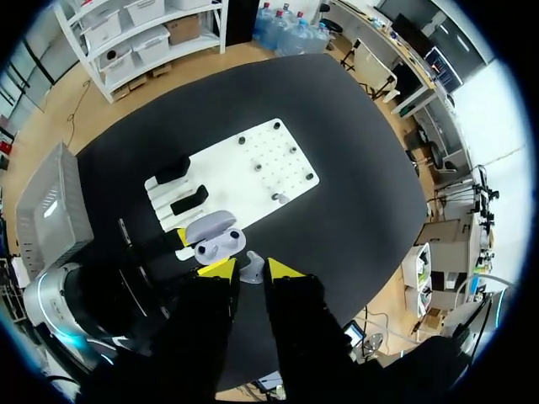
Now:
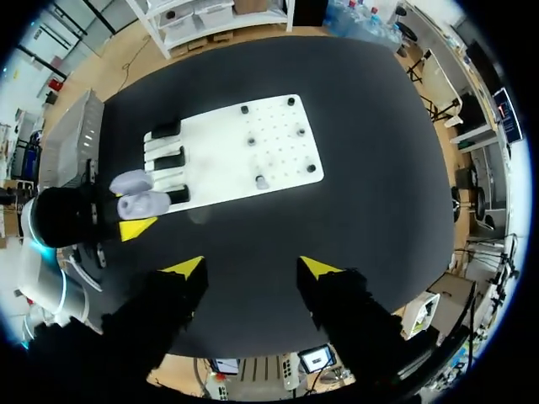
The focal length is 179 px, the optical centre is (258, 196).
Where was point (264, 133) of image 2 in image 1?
[264, 157]
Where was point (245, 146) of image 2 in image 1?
[253, 172]
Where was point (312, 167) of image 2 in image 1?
[311, 175]
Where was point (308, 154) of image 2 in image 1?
[303, 166]
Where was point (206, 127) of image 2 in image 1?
[210, 163]
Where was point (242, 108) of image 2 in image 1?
[240, 139]
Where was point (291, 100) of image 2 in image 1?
[277, 124]
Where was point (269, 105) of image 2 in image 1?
[259, 132]
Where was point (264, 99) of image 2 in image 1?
[254, 128]
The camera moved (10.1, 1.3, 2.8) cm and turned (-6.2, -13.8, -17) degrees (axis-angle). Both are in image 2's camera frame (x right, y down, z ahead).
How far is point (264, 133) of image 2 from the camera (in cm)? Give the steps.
Match in image 1: (264, 157)
Lens distortion: small
Corrected for the turn = (264, 157) rotated by (6.2, 13.8, 17) degrees = (324, 144)
Shift in x = 324 − 264 = 60 px
Pixels from centre = 324 − 258 = 66 px
Depth = (focal length × move right − pixels from centre × move ahead) / shift = (179 × 10.1 − 66 × 2.8) / 60 = (1807.9 − 184.8) / 60 = 1623.1 / 60 = 27.1 cm
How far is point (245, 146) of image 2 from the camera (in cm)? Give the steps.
Match in image 1: (253, 172)
Lens distortion: small
Corrected for the turn = (253, 172) rotated by (6.2, 13.8, 17) degrees = (307, 157)
Shift in x = 307 − 245 = 62 px
Pixels from centre = 307 − 258 = 49 px
Depth = (focal length × move right − pixels from centre × move ahead) / shift = (179 × 10.1 − 49 × 2.8) / 62 = (1807.9 − 137.2) / 62 = 1670.7 / 62 = 26.9 cm
